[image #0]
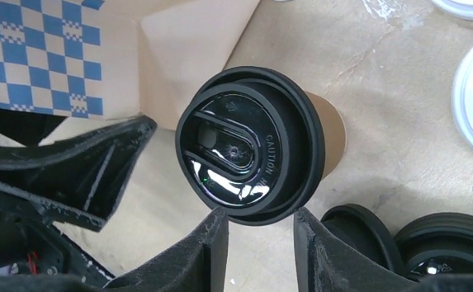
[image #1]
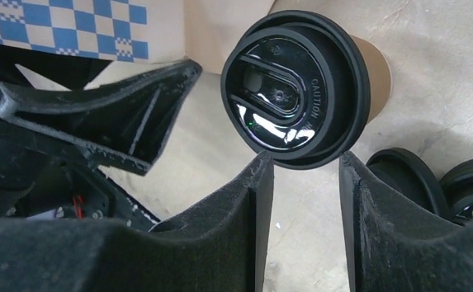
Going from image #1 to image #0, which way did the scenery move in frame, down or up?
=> Down
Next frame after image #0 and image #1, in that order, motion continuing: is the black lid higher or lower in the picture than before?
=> Higher
